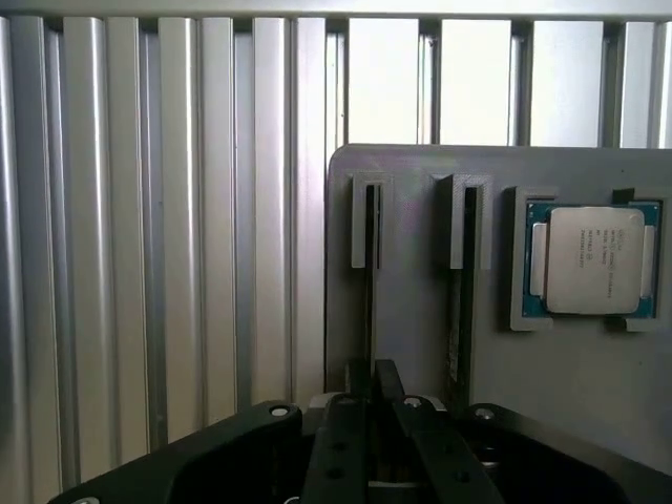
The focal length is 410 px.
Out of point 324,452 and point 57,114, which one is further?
point 57,114

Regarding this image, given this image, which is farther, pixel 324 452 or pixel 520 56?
pixel 520 56

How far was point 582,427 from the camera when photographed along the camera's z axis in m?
0.179

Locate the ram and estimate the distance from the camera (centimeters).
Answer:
[371, 315], 16.8 centimeters

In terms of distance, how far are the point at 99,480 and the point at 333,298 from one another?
11.5 cm

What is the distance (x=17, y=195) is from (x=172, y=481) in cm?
16.6

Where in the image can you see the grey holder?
(408,315)

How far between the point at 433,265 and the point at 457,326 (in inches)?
1.07

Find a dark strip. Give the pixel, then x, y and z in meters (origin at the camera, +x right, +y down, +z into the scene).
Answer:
(463, 328), at (0.049, 0.027, 0.156)

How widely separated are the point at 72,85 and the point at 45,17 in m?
0.030

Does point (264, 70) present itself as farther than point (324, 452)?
Yes

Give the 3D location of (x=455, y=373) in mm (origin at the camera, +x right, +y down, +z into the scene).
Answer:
(48, 46, 165)

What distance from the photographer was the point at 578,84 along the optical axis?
17.7cm

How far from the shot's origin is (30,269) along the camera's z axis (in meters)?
0.181

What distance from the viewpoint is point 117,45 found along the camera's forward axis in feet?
0.576

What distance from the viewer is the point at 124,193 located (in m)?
0.180

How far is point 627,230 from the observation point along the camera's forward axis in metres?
0.159

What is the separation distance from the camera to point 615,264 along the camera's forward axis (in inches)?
6.30

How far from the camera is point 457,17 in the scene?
176 millimetres

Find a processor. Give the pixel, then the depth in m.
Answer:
(594, 258), 0.160 m

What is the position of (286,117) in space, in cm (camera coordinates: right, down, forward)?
(-2.1, -6.0, 17.8)
